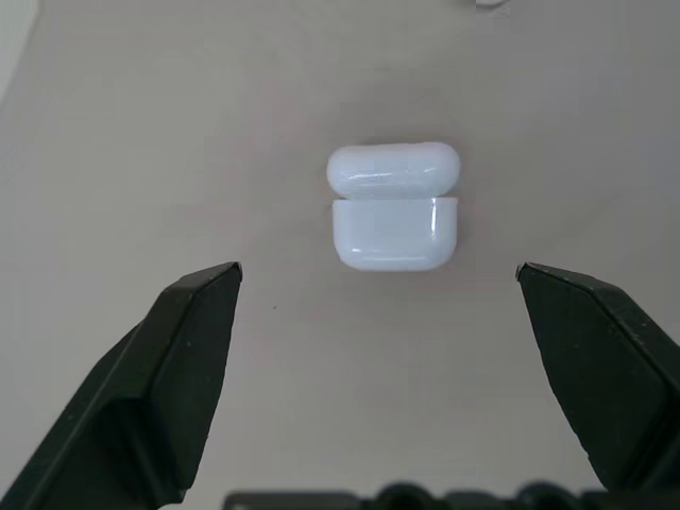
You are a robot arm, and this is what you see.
the spot at (x=626, y=430) distance from viewpoint:
6.6 cm
farther from camera (the spot at (x=360, y=54) vs the spot at (x=664, y=346)):
the spot at (x=360, y=54)
measured distance the spot at (x=626, y=430) to the spot at (x=289, y=130):
14.6 cm
the spot at (x=289, y=130) distance from viewpoint:
17.0 cm
Euclidean distance the spot at (x=664, y=346) to the spot at (x=360, y=54):
14.1 cm
the spot at (x=404, y=193) depth:
14.7 cm
the spot at (x=306, y=98) depth (from camera):
16.7 cm
the spot at (x=221, y=303) depth value:
8.6 cm
